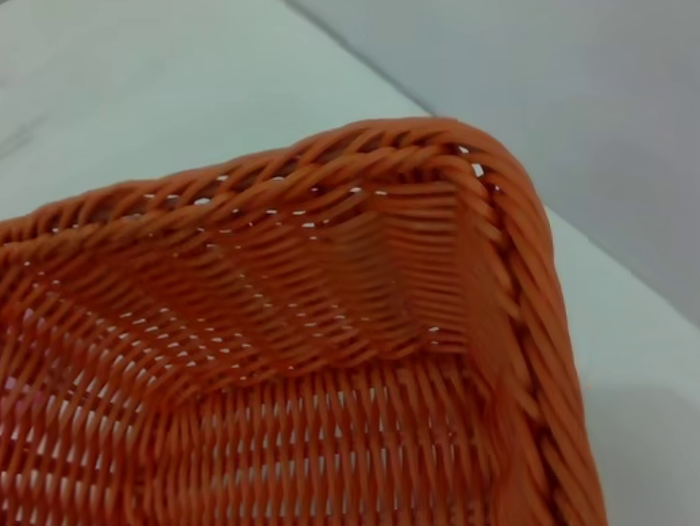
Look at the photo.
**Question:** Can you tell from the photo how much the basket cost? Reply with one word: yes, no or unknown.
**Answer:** Unknown

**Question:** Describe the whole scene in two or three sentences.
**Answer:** A woven orange-brown basket with a thick braided rim fills much of the view, seen from above at one corner. The part of its inside that is visible looks empty. Around it is a plain pale surface, with a greyer area at the upper right.

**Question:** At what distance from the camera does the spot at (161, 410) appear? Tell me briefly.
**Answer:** 14.4 inches.

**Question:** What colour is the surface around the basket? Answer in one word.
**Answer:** White

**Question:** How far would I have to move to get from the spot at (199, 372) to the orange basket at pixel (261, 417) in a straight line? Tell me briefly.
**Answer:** 1.4 inches

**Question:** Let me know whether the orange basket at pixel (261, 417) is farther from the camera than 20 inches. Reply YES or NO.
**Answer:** NO

